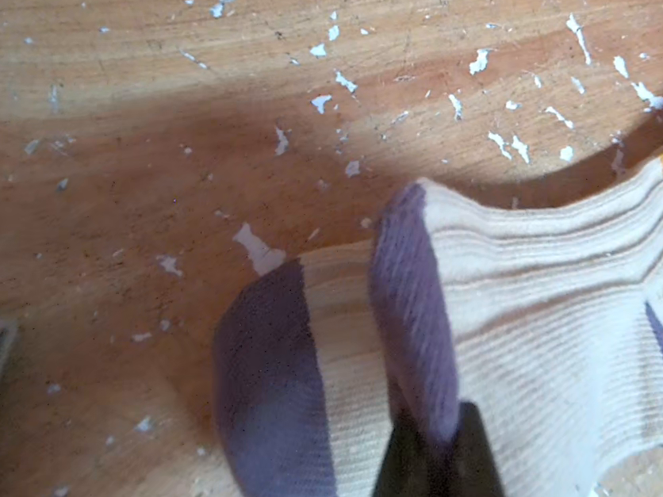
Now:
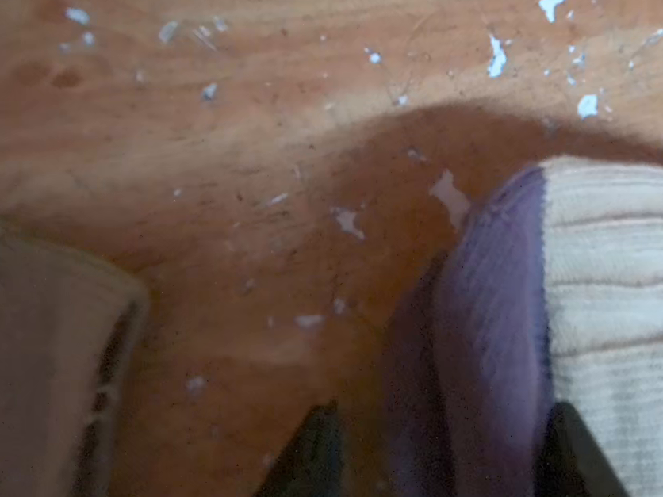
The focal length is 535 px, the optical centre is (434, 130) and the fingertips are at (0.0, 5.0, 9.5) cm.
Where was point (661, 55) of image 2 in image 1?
[408, 129]
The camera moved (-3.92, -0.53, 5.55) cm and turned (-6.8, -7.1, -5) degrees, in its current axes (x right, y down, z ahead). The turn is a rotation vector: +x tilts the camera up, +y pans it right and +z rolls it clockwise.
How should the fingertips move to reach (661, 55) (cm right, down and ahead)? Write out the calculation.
Match in image 1: (408, 129)
Lens distortion: small
Without the rotation = (408, 129) rotated by (6.8, 7.1, 5) degrees = (477, 66)
Parallax in x = 477 - 661 = -184 px
Pixels from centre = 477 - 434 = 43 px
Depth = (focal length * move right - pixels from centre * move ahead) / parallax = (535 * (-3.92) - 43 * 5.55) / (-184) = (-2097.2 - 238.65) / (-184) = -2335.85 / (-184) = 12.7 cm
Right of the camera = (x - centre x) * depth / focal length = (661 - 434) * 12.7 / 535 = 5.4 cm
Down from the camera = (y - centre y) * depth / focal length = (55 - 130) * 12.7 / 535 = -1.8 cm
From the fingertips = (right, down, depth) - fingertips = (5.4, -1.8, 12.7) - (0.0, 5.0, 9.5) = (5.4, -6.8, 3.2) cm
Between the fingers? no
